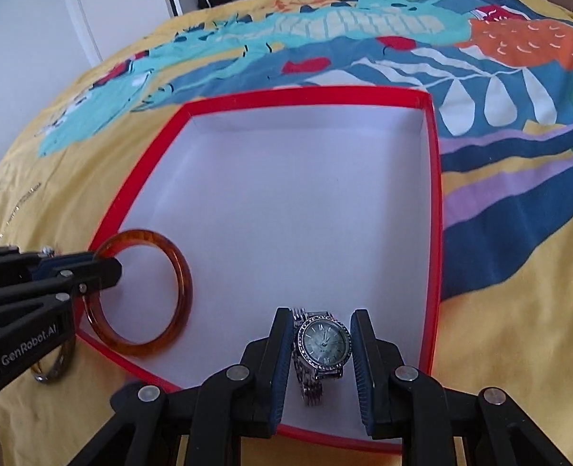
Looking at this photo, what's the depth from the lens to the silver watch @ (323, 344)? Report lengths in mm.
The silver watch @ (323, 344) sits about 105 millimetres away.
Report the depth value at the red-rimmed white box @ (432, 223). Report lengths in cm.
13.0 centimetres or so.
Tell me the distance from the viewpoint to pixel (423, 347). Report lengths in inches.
4.0 inches.
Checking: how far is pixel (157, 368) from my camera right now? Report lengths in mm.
Roughly 144 millimetres from the viewpoint.
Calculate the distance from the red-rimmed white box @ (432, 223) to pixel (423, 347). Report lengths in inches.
Close to 2.4 inches.
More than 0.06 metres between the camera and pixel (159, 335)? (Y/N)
Y.
